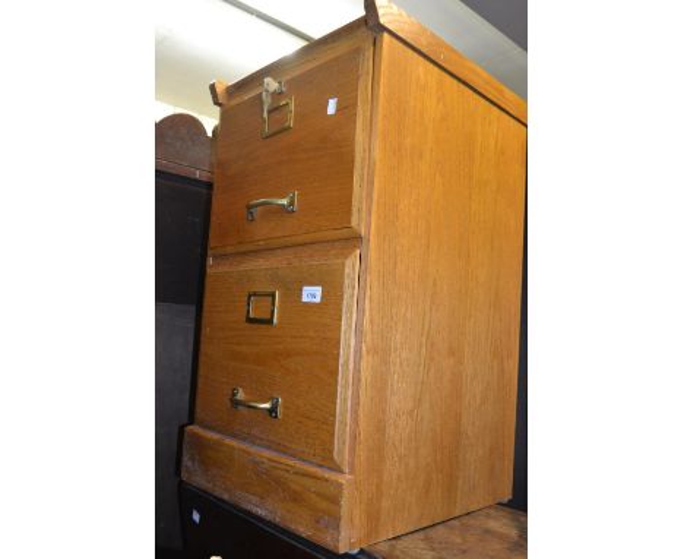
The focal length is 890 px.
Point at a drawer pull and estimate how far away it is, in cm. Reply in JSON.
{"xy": [256, 406], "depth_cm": 153.0}
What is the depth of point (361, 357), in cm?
139.8
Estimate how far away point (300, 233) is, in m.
1.522
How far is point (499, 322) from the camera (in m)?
1.679
